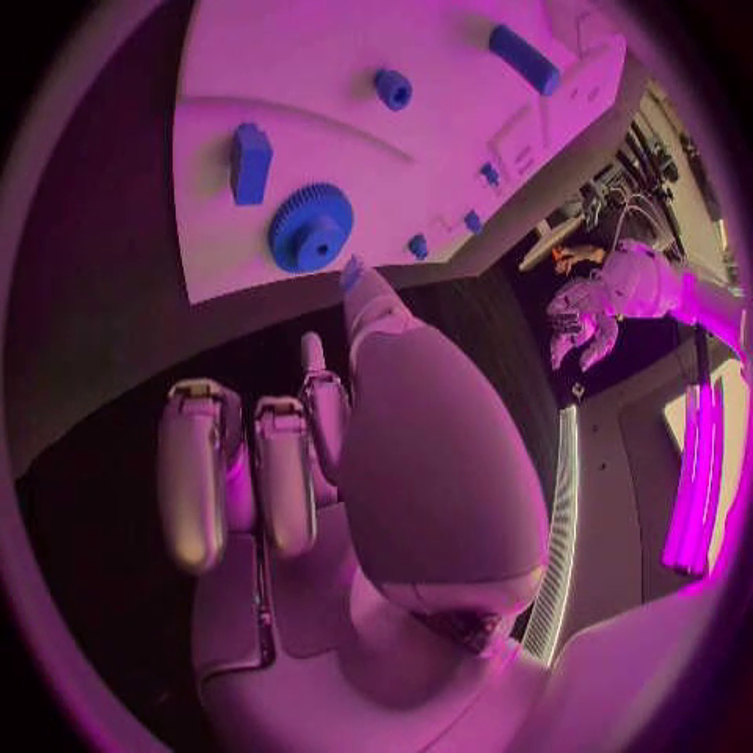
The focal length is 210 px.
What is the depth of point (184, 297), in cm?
11.2
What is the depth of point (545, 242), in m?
1.08
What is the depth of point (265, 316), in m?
0.20
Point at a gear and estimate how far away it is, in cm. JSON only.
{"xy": [311, 228], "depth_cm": 11.6}
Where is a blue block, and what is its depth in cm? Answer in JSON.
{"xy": [250, 165], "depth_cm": 5.6}
